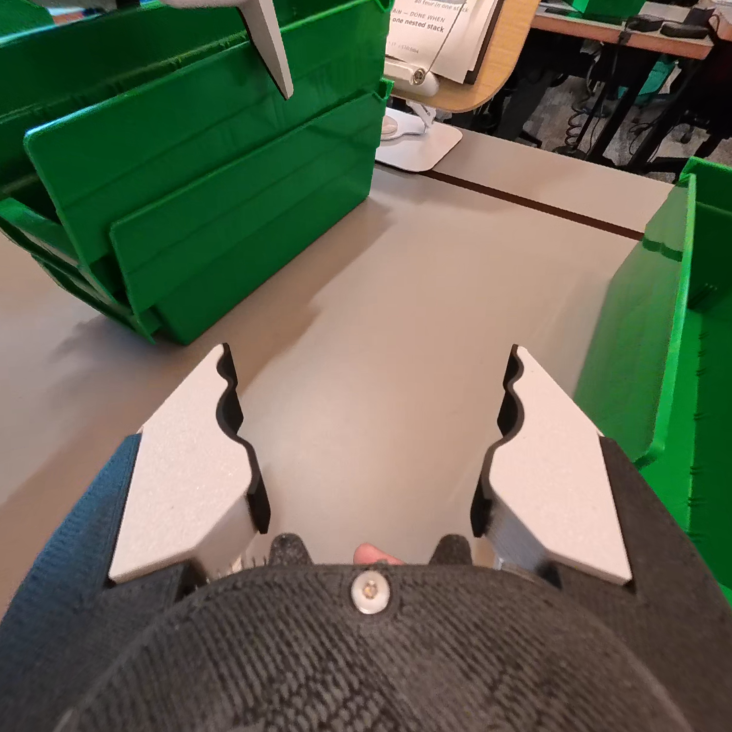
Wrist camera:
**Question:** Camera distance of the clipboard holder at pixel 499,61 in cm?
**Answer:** Approx. 29.2 cm

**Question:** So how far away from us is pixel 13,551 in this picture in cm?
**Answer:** Approx. 16.4 cm

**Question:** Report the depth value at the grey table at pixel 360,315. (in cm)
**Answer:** Approx. 26.9 cm

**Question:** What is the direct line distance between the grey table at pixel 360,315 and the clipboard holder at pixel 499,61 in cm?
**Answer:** Approx. 26.7 cm

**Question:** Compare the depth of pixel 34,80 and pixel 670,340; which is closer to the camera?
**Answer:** Pixel 670,340

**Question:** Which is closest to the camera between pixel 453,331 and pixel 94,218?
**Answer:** Pixel 94,218

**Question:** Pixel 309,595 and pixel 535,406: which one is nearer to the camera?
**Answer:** Pixel 309,595

